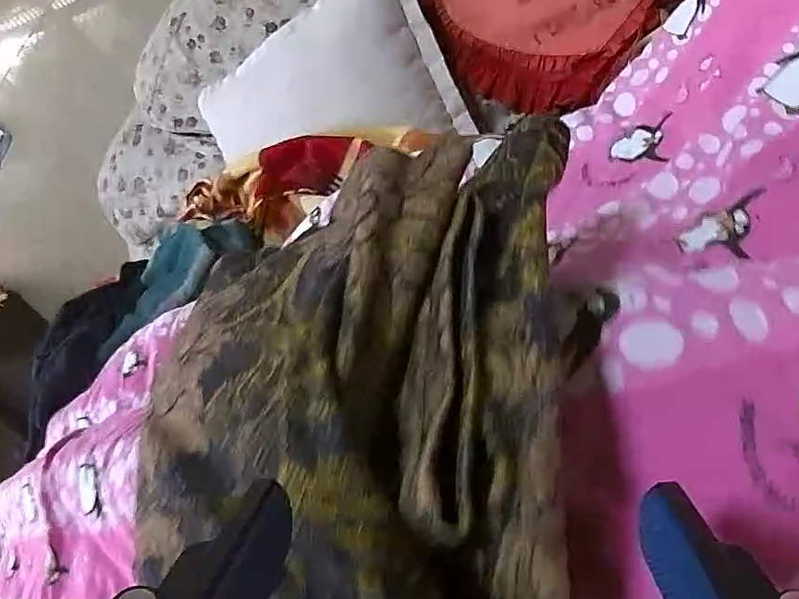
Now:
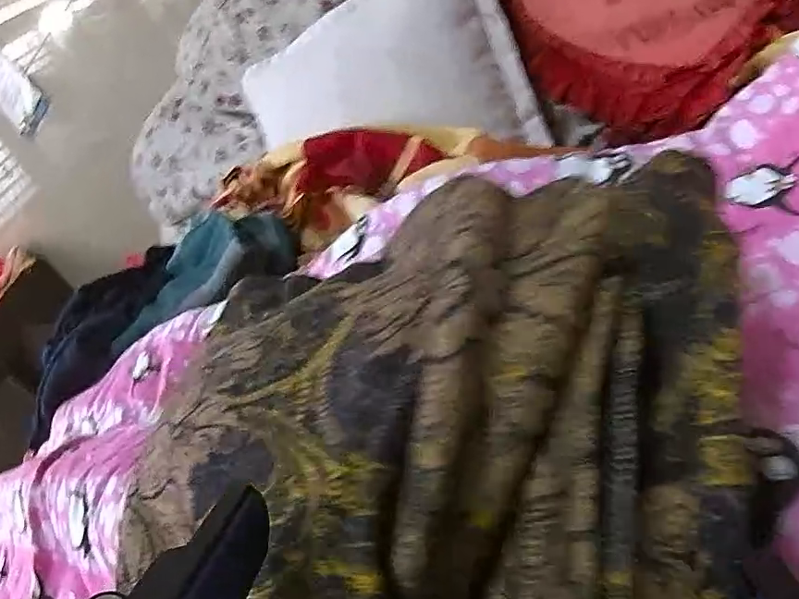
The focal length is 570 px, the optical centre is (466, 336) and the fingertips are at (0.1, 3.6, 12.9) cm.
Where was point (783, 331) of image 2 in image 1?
[638, 241]
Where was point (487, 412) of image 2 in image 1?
[389, 274]
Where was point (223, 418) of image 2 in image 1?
[220, 338]
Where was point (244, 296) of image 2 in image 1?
[224, 269]
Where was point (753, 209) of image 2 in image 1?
[630, 162]
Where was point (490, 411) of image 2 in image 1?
[390, 273]
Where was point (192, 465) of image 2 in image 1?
[199, 374]
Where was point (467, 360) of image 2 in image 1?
[374, 243]
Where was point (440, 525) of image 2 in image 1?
[363, 339]
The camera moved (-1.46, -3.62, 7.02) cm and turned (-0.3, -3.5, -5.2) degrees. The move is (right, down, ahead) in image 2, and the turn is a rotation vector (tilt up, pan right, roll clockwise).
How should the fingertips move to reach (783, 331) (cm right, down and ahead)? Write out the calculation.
Same point in image 1: (638, 241)
Lens distortion: too large to triangulate
Estimated depth ≈ 19.3 cm
Right of the camera ≈ 12.1 cm
Down from the camera ≈ -0.2 cm
Offset = (right, down, depth) - fingertips = (12.1, -0.2, 19.3) - (0.1, 3.6, 12.9) = (12.0, -3.8, 6.4) cm
Would the fingertips close on that exact spot? no
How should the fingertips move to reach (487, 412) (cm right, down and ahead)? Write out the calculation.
Same point in image 1: (389, 274)
Lens distortion: small
With the camera's turn undone = (389, 274) rotated by (0.3, 3.5, 5.2) degrees = (430, 266)
Parallax in y = 266 - 412 = -146 px
Pixels from centre = 266 - 336 = -70 px
Depth = (focal length * move down - pixels from centre * move ahead) / parallax = (570 * (-3.62) - (-70) * 7.02) / (-146) = (-2063.4 - (-491.4)) / (-146) = -1572 / (-146) = 10.8 cm
Right of the camera = (x - centre x) * depth / focal length = (487 - 466) * 10.8 / 570 = 0.4 cm
Down from the camera = (y - centre y) * depth / focal length = (412 - 336) * 10.8 / 570 = 1.4 cm
Offset = (right, down, depth) - fingertips = (0.4, 1.4, 10.8) - (0.1, 3.6, 12.9) = (0.3, -2.2, -2.1) cm
Would the fingertips close on that exact spot? no
